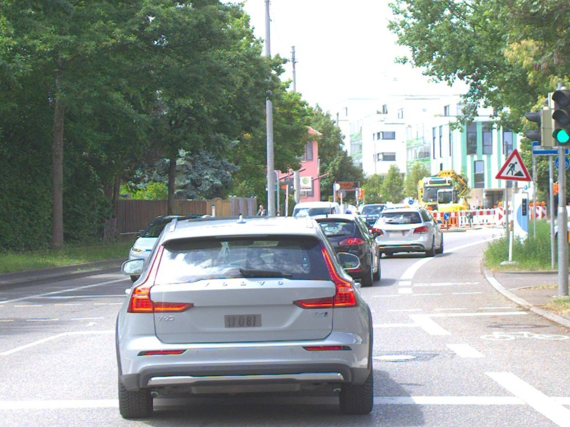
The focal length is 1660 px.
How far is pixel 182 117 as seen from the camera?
57.8 meters

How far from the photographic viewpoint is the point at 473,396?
1358cm

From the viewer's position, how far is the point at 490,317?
2281 cm

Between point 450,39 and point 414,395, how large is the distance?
78.8 feet

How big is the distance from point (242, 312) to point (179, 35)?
113 feet

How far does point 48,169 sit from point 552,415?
43.9 meters

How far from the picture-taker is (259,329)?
11144 mm

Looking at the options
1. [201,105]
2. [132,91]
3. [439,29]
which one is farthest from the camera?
[201,105]

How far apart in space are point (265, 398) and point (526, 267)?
25.0 m

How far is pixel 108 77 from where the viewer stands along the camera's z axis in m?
48.7

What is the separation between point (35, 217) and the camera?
175 feet

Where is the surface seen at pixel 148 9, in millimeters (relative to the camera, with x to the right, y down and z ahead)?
(-3750, -5564, 45342)

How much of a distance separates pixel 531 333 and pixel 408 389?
20.4ft

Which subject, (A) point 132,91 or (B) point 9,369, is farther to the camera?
(A) point 132,91

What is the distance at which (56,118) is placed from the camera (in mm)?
50296

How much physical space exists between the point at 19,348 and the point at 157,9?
2553 centimetres

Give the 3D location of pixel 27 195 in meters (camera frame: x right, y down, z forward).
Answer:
(-8.32, -0.59, 53.29)

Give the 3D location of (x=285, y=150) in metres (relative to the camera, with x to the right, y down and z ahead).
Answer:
(0.00, -2.89, 76.59)

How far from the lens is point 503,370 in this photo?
15.6m

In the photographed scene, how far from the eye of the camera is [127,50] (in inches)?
1859

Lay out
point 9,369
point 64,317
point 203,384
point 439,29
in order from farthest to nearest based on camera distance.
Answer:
point 439,29 > point 64,317 > point 9,369 > point 203,384

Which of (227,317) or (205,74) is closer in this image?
(227,317)

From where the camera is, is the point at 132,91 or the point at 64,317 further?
the point at 132,91
